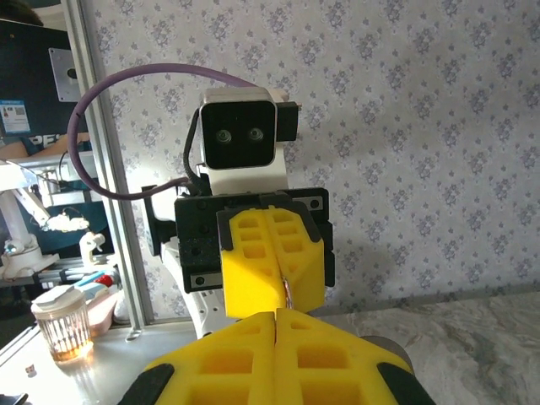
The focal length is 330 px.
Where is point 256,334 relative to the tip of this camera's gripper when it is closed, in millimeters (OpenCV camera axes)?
(-4, -5, -16)

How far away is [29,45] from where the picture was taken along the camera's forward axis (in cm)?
70.9

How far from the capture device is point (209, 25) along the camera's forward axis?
65.1cm

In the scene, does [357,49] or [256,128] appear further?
[357,49]

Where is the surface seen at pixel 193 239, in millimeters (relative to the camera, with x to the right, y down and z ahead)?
(-48, 23, 205)

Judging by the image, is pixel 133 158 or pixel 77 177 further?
pixel 77 177

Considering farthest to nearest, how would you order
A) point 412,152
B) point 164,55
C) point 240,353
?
point 412,152 → point 164,55 → point 240,353

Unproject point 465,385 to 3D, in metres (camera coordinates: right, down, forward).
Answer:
(0.292, 0.274, 0.490)

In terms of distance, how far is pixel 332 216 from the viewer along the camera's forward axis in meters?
0.730

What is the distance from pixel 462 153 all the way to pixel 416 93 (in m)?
0.167

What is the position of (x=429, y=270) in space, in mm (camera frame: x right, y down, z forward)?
(367, 157, 762)

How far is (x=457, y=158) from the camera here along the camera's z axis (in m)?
0.709

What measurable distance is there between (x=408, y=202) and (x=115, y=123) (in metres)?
0.653

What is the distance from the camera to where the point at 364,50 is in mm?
664

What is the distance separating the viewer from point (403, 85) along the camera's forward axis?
67.8 centimetres

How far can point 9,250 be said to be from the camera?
1088 mm

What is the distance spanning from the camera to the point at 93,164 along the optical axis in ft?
2.668

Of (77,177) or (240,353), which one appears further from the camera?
(77,177)

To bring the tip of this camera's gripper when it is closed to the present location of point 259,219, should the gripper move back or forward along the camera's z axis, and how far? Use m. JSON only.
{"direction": "forward", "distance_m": 0.083}

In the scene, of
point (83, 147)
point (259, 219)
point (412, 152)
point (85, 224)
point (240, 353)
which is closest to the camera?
point (240, 353)

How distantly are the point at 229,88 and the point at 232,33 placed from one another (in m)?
0.542

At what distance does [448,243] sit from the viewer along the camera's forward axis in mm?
749

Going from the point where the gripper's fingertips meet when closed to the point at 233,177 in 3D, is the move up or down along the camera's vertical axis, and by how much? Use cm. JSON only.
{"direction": "up", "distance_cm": 5.1}

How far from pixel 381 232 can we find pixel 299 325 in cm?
70.1

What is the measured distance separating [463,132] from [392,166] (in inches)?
6.53

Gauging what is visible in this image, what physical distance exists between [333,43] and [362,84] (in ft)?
0.331

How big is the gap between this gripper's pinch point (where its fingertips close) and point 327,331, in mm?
21
